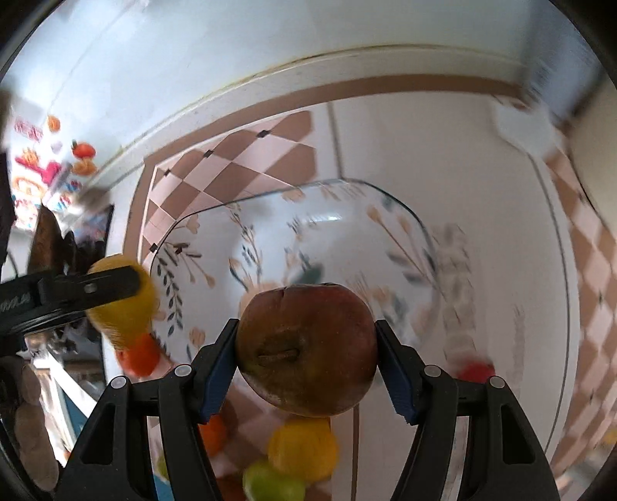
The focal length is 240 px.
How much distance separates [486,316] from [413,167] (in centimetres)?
14.0

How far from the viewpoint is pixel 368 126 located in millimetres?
205

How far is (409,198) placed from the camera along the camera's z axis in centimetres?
18.0

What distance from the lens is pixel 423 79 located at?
0.196 meters

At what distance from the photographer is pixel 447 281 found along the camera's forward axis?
0.522 ft

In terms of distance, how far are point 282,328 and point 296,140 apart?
0.683 ft

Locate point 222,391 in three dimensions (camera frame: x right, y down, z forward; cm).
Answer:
(-3.3, 5.1, 8.0)

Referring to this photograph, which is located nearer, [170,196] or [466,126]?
[466,126]

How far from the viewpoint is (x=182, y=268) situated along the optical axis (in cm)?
22.4

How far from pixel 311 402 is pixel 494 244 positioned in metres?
0.181

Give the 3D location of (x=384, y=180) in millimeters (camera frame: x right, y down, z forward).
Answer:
(67, -70, 190)

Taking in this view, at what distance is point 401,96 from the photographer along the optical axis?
0.201m

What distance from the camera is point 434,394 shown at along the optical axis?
5.9 centimetres

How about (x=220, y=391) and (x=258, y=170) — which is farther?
(x=258, y=170)

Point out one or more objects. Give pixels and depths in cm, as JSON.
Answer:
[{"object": "small red fruit", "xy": [476, 372], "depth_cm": 13.5}, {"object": "dark red-brown apple", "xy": [307, 349], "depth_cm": 8.1}]

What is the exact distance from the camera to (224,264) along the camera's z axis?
213 mm

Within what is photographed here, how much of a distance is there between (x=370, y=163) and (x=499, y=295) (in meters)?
0.160

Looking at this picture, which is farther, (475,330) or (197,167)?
(197,167)
